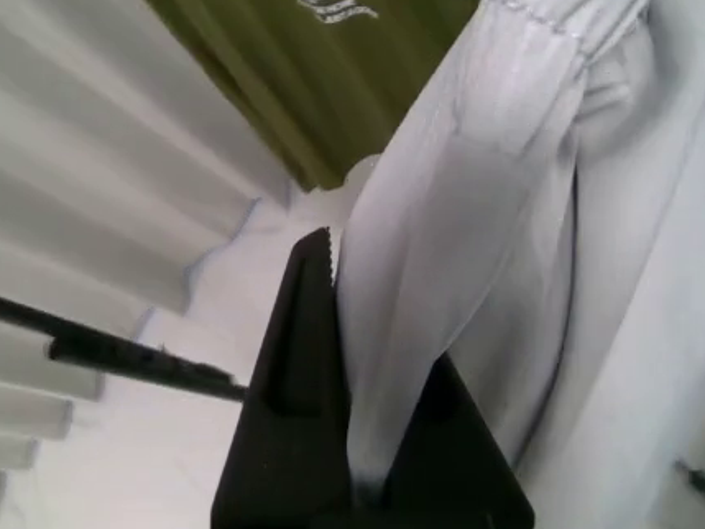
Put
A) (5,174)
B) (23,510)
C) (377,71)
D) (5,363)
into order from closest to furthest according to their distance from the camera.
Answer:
(377,71) < (5,174) < (5,363) < (23,510)

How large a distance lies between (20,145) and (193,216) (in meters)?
0.46

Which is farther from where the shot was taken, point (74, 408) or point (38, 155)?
point (74, 408)

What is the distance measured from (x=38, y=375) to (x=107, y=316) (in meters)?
0.24

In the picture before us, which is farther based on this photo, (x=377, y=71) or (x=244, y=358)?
(x=244, y=358)

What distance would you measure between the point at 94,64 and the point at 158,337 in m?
0.80

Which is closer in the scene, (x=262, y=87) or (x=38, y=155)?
(x=262, y=87)

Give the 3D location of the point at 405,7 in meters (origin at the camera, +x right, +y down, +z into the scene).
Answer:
(0.045, -0.225, 0.473)

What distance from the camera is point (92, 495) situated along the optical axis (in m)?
1.39

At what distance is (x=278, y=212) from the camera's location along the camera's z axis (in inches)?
58.03

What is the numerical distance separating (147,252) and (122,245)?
0.268 feet

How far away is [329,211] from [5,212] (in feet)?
2.47

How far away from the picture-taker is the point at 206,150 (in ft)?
3.99

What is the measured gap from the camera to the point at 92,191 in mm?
1145

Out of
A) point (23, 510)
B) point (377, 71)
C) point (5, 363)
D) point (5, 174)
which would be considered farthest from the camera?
point (23, 510)

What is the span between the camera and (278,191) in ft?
4.68

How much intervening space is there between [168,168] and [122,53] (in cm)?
30.5

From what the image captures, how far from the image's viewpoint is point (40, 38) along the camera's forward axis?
0.87 m

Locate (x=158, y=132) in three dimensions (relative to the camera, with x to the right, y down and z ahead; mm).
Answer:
(-431, -295, 1144)

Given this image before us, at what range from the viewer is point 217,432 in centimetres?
129.5

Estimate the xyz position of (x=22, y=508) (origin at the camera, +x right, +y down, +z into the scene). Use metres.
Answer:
(-0.990, 0.736, 1.481)

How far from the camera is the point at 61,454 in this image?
4.897 feet

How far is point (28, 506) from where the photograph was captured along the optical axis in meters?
1.47
